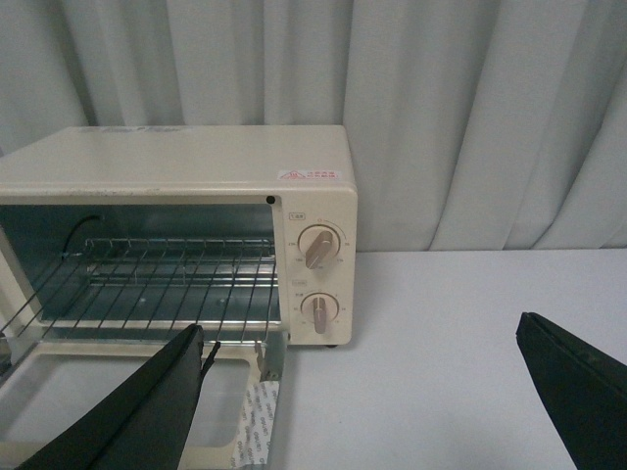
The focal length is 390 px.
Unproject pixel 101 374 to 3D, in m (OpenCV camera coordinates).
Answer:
(-0.220, 0.140, 0.401)

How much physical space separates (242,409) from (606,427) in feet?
1.04

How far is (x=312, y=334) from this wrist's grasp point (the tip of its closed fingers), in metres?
0.30

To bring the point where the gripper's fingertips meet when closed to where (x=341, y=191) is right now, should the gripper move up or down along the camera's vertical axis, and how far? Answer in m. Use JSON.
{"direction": "up", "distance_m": 0.061}

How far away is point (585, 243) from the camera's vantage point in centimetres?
59.3

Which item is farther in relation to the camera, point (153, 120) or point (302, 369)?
point (153, 120)

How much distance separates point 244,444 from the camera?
0.32 meters

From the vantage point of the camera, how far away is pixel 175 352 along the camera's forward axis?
85mm

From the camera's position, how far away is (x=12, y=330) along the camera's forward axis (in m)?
0.39

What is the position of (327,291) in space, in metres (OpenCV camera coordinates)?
(0.013, 0.048, 0.364)

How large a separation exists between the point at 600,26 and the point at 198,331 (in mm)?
537

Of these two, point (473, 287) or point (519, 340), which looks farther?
point (473, 287)

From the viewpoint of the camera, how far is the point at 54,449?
0.203 ft

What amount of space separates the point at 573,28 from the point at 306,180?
332 millimetres

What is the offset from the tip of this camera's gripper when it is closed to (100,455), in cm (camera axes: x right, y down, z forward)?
(-4.1, 1.2, -4.0)

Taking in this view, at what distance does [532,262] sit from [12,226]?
0.65 m

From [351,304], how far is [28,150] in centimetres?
37.3

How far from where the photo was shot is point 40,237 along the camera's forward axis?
404 mm

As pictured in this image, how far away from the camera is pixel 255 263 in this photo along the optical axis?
0.51 meters

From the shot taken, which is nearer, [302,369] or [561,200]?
[302,369]

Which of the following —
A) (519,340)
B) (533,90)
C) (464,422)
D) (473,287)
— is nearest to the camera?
(519,340)

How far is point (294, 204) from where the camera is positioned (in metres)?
0.32

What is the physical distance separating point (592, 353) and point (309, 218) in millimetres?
255

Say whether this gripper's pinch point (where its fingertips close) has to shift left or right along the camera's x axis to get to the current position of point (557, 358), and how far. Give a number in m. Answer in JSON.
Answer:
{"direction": "right", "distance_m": 0.046}

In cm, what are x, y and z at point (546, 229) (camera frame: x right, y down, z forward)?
(34.9, -1.5, 58.2)

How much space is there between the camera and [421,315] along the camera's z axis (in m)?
0.48

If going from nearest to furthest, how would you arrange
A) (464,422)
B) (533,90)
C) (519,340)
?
1. (519,340)
2. (464,422)
3. (533,90)
